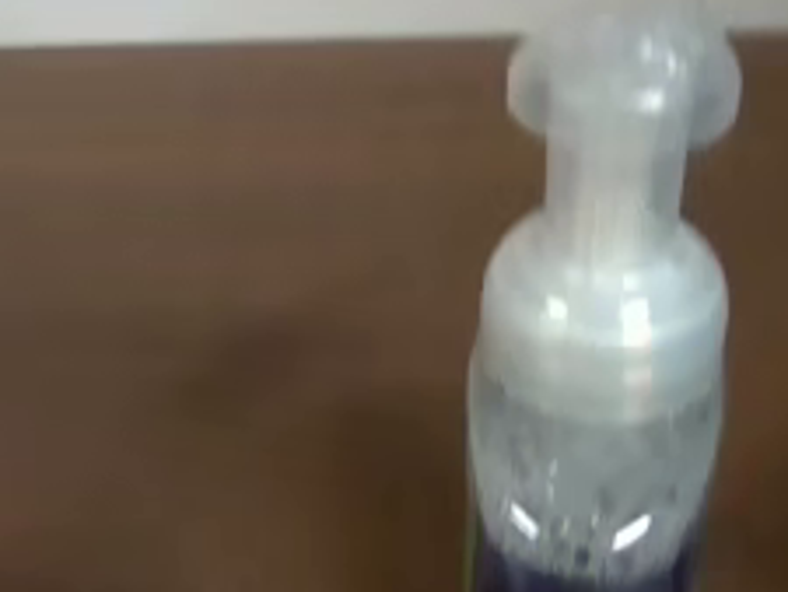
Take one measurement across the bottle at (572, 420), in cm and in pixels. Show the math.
Actual size ≈ 4.1 cm
Opposite edges: (471, 414), (719, 430)
Size in the image = √((719 − 471)² + (430 − 414)²) = 249 px
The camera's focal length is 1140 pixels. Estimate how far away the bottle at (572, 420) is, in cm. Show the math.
Depth = focal length × actual size / size in the image = 1140 × 4.1 / 249 = 18.8 cm
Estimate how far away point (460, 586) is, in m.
0.301
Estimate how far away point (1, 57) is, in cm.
62.3
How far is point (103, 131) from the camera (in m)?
0.538
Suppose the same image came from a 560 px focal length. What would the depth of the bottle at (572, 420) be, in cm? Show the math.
Depth = focal length × actual size / size in the image = 560 × 4.1 / 249 = 9.2 cm
